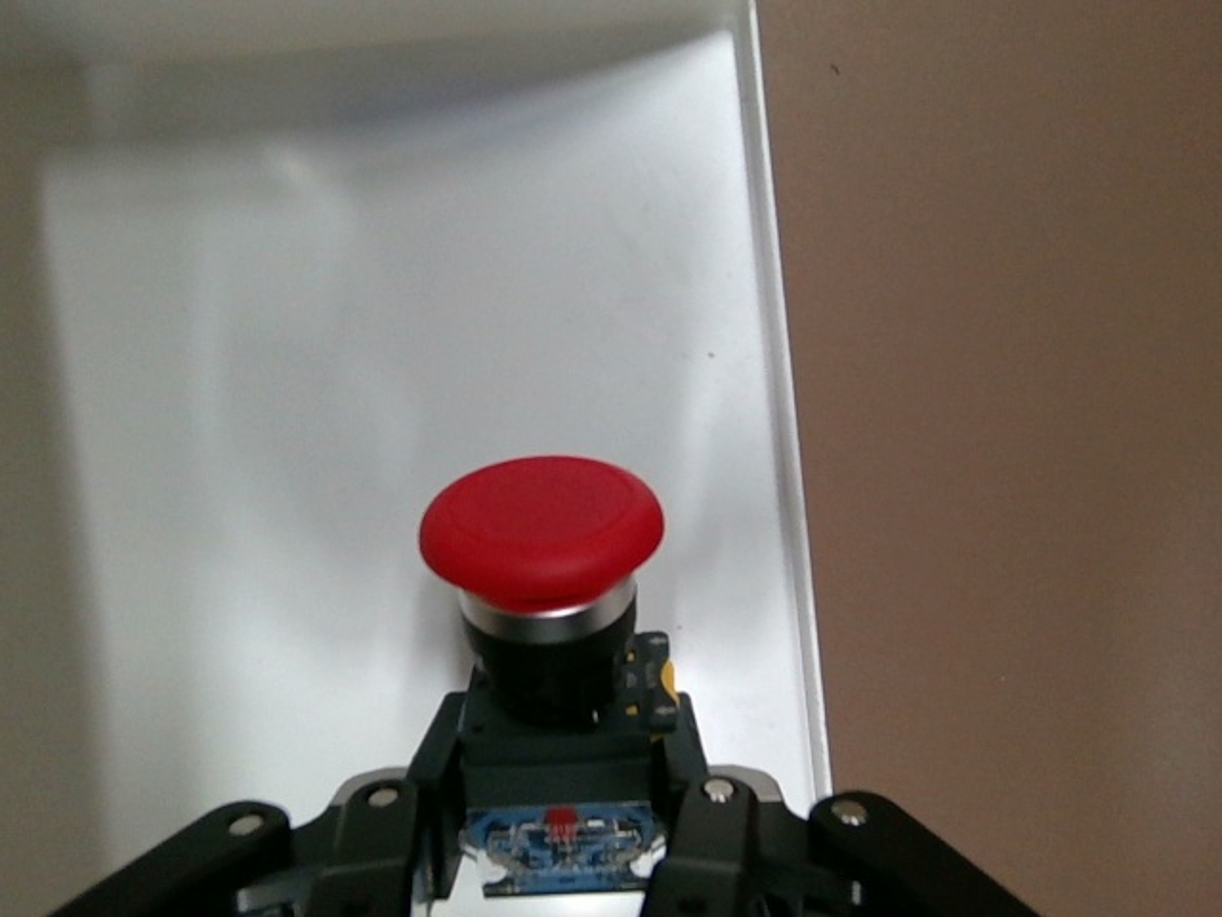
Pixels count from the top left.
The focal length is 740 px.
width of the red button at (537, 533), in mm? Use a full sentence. The red button at (537, 533) is roughly 38 mm across.
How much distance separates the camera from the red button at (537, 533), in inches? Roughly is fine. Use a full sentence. Relative to the camera, the red button at (537, 533) sits at a depth of 4 in.
